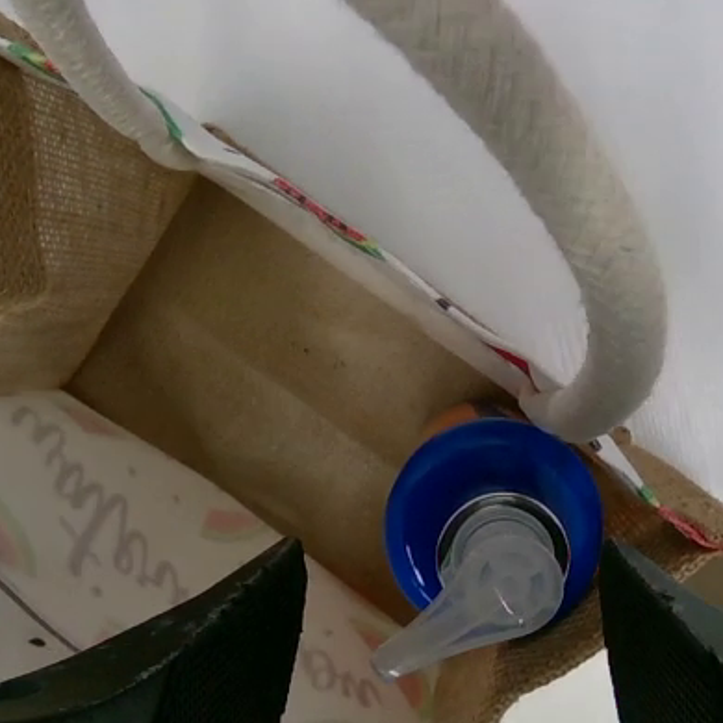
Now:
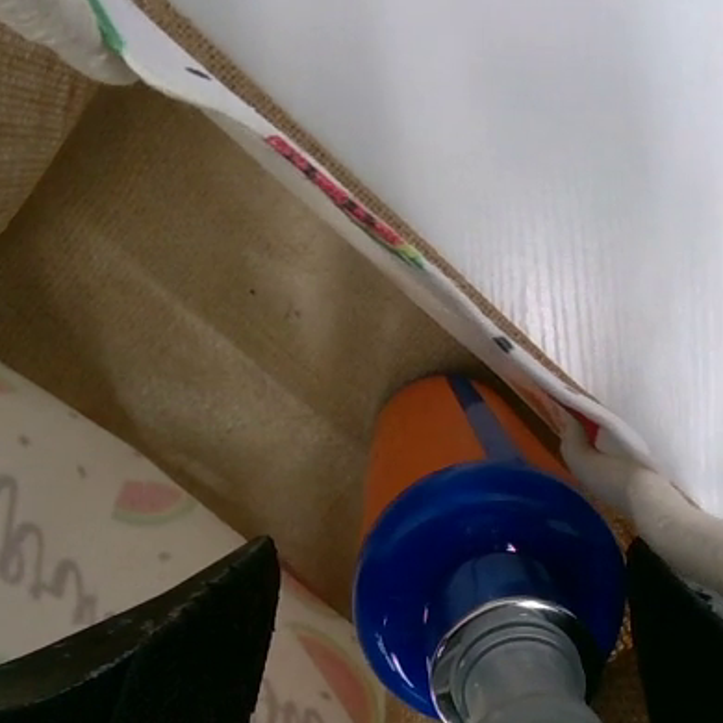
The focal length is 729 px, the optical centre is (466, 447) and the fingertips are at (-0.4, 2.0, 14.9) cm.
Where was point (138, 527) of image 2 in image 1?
[220, 543]
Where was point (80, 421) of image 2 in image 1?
[175, 464]
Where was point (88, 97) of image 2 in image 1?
[173, 210]
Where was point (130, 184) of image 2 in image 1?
[207, 275]
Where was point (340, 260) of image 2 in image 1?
[374, 317]
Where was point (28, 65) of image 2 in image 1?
[131, 185]
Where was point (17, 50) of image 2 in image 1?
[123, 173]
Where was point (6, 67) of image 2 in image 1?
[116, 185]
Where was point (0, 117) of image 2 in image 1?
[113, 219]
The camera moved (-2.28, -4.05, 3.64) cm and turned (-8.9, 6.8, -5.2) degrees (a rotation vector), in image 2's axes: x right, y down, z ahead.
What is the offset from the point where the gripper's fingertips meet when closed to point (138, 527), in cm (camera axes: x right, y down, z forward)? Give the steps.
Same point in image 1: (220, 543)
Lens distortion: small
With the camera's turn undone = (220, 543) rotated by (8.9, -6.8, 5.2) degrees = (118, 403)
Parallax in y = 403 − 527 = -124 px
Pixels from centre = 403 − 447 = -44 px
Depth = (focal length × move down − pixels from centre × move ahead) ÷ parallax = (729 × (-4.05) − (-44) × 3.64) ÷ (-124) = (-2952.45 − (-160.16)) ÷ (-124) = -2792.29 ÷ (-124) = 22.5 cm
Right of the camera = (x − centre x) × depth ÷ focal length = (138 − 466) × 22.5 ÷ 729 = -10.1 cm
Down from the camera = (y − centre y) × depth ÷ focal length = (527 − 447) × 22.5 ÷ 729 = 2.5 cm
Offset = (right, down, depth) − fingertips = (-10.1, 2.5, 22.5) − (-0.4, 2.0, 14.9) = (-9.7, 0.5, 7.6) cm
If I closed now, would that point be between the fingertips? no
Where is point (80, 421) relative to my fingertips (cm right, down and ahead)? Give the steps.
Same point in image 1: (175, 464)
Lens distortion: small
With the camera's turn undone = (175, 464) rotated by (8.9, -6.8, 5.2) degrees = (70, 315)
Parallax in y = 315 − 421 = -106 px
Pixels from centre = 315 − 447 = -132 px
Depth = (focal length × move down − pixels from centre × move ahead) ÷ parallax = (729 × (-4.05) − (-132) × 3.64) ÷ (-106) = (-2952.45 − (-480.48)) ÷ (-106) = -2471.97 ÷ (-106) = 23.3 cm
Right of the camera ≈ -12.5 cm
Down from the camera ≈ -0.8 cm
Offset = (right, down, depth) − fingertips = (-12.5, -0.8, 23.3) − (-0.4, 2.0, 14.9) = (-12.1, -2.8, 8.4) cm
If I closed now, would that point be between the fingertips? no
